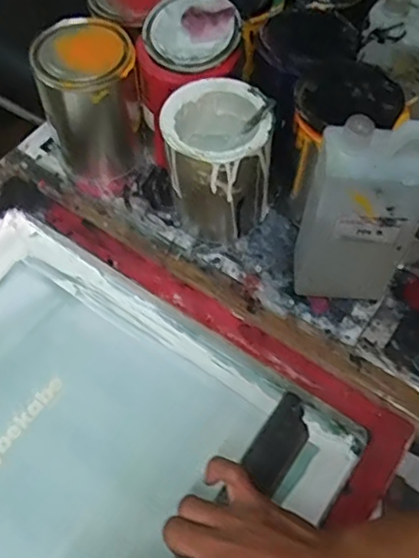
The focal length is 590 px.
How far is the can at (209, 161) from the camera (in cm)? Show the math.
Opposite edges: (216, 77), (217, 243)
Actual size ≈ 18.0 cm
Size in pixels = sqrt((217 - 216)^2 + (243 - 77)^2) = 166 px
Distance from the camera = focal length * actual size / size in pixels = 590 * 18.0 / 166 = 64.0 cm
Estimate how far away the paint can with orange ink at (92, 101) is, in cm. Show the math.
Opposite edges: (70, 18), (119, 178)
Actual size ≈ 19.4 cm
Size in pixels = sqrt((119 - 70)^2 + (178 - 18)^2) = 167 px
Distance from the camera = focal length * actual size / size in pixels = 590 * 19.4 / 167 = 68.5 cm
